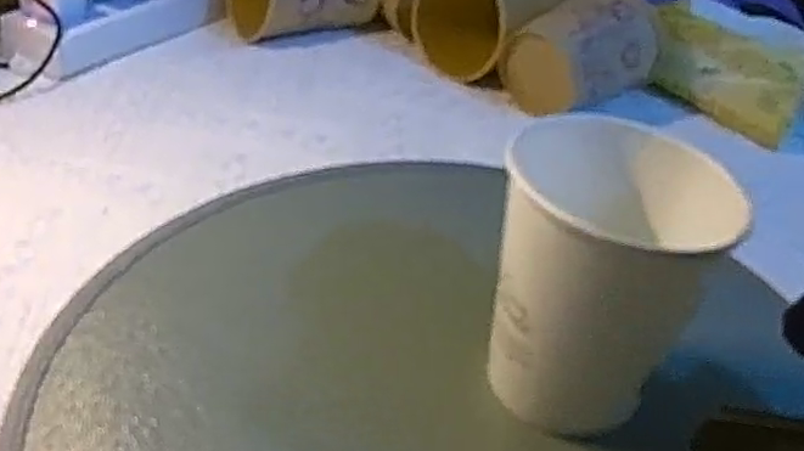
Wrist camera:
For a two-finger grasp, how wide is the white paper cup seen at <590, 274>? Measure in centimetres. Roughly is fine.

6 centimetres

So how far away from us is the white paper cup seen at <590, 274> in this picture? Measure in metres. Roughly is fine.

Maybe 0.18 metres.

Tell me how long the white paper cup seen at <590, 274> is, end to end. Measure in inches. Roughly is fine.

Approximately 4 inches.

